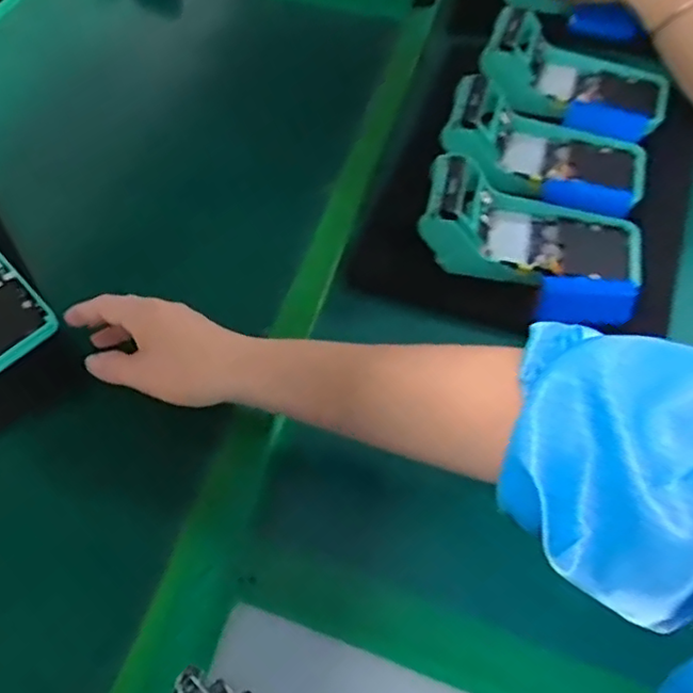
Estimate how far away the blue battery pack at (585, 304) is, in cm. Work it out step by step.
Edge pixels: (537, 296), (635, 306)
Real span ≈ 7.4 cm
Span in pixels = √((635 − 537)² + (306 − 296)²) = 99 px
Focal length ≈ 640 px
Distance from the camera = focal length × real span ÷ span in pixels = 640 × 7.4 ÷ 99 = 47.8 cm
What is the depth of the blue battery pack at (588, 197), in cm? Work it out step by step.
Edge pixels: (540, 187), (634, 206)
Real span ≈ 7.8 cm
Span in pixels = √((634 − 540)² + (206 − 187)²) = 96 px
Distance from the camera = focal length × real span ÷ span in pixels = 640 × 7.8 ÷ 96 = 52.0 cm
